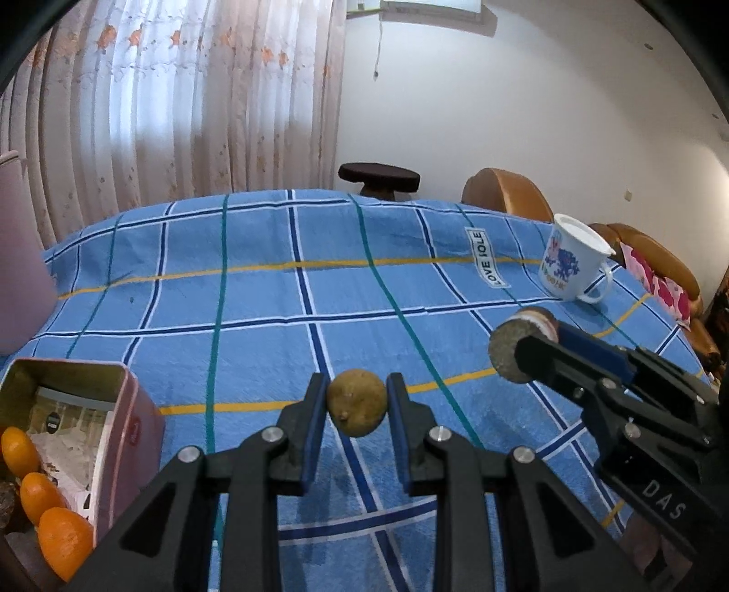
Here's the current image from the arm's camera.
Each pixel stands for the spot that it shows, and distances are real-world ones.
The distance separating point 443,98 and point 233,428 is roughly 100.0 in.
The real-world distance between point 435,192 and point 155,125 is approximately 85.3 in.
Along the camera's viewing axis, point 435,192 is 87.7 in out.
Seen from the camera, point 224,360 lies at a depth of 7.1 in.
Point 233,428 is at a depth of 5.5 in.
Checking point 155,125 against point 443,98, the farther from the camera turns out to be point 443,98.
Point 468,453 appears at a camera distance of 2.6 in.
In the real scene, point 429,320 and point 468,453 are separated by 7.0 in, point to point.
